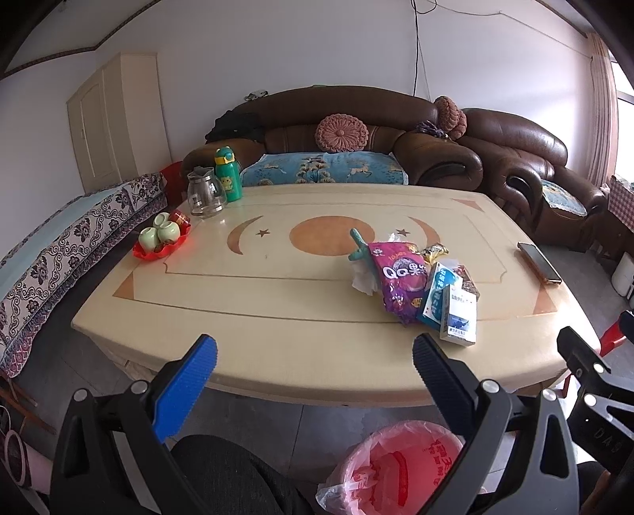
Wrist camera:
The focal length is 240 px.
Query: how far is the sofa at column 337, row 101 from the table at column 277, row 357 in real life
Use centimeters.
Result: 179.4
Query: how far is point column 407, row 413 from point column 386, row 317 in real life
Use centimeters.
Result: 48.9
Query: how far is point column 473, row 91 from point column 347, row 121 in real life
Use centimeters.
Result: 126.3
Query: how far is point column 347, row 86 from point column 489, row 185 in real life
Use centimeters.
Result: 125.9
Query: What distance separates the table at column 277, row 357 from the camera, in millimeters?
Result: 337
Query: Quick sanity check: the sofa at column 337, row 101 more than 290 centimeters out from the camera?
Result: Nope
